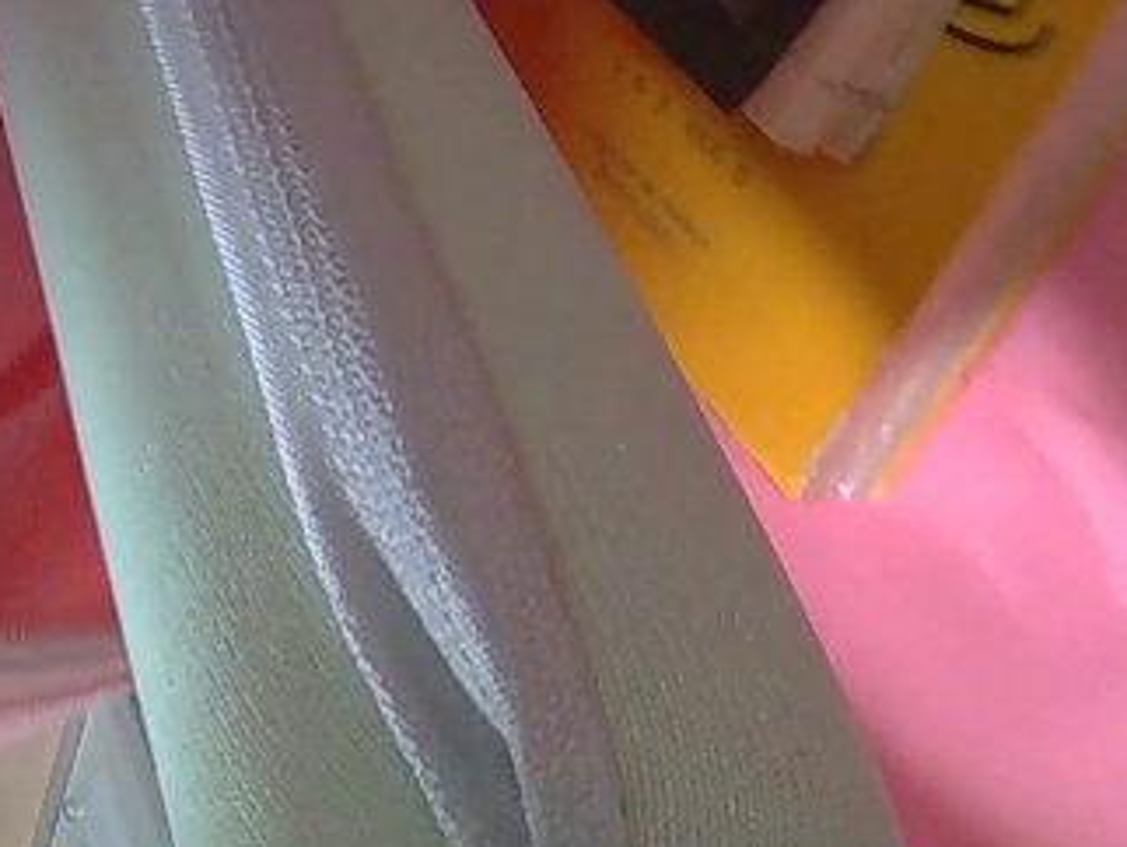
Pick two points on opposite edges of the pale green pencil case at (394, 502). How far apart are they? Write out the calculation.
Real size ≈ 3.5 cm
Edges: (110, 571), (706, 427)
Size in pixels = √((706 − 110)² + (571 − 427)²) = 613 px
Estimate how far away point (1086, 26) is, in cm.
16.8
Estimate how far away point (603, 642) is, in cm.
7.0
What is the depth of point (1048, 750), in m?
0.193
